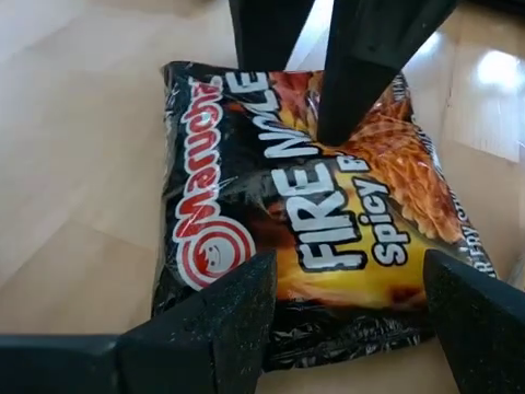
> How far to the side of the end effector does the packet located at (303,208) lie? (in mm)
14 mm left
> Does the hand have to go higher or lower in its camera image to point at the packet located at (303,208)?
Up
